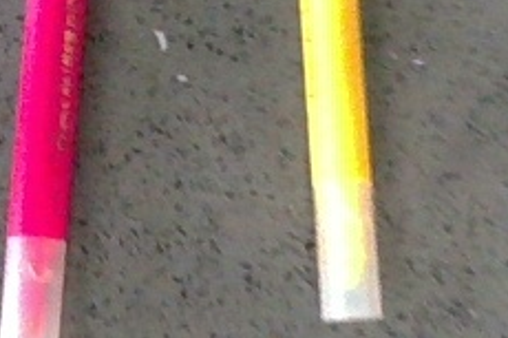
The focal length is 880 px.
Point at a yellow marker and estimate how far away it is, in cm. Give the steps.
Location: (343, 184)
Endpoints: (306, 79), (364, 75)
Apparent size = √((364 - 306)² + (79 - 75)²) = 58 px
Actual size ≈ 1.5 cm
Distance from the camera = focal length · actual size / apparent size = 880 · 1.5 / 58 = 22.8 cm
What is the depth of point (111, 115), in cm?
23.7
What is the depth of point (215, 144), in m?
0.234
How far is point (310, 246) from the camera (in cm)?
22.7
